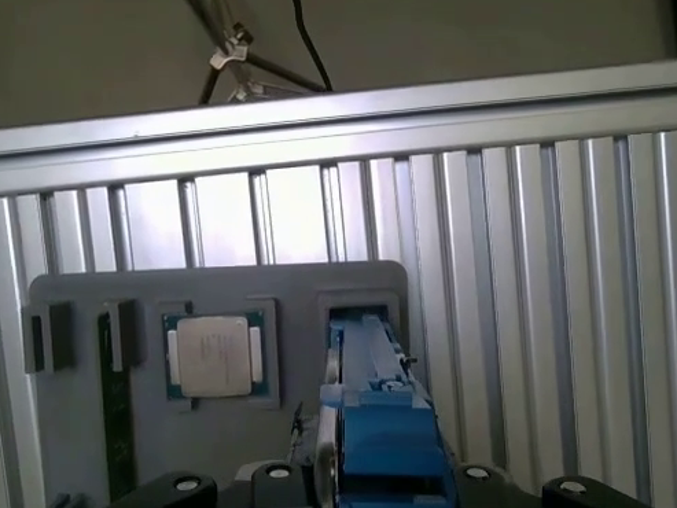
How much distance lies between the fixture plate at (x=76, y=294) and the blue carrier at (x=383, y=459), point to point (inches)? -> 9.4 in
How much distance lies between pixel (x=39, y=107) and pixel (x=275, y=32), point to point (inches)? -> 19.9 in
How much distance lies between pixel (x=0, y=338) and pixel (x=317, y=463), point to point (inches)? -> 10.5 in
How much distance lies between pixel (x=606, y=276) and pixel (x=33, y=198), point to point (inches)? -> 12.6 in
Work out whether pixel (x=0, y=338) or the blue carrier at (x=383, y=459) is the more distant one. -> Pixel (x=0, y=338)
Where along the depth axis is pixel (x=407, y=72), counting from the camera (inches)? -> 42.2 in
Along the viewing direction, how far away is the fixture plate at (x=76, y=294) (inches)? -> 11.3 in
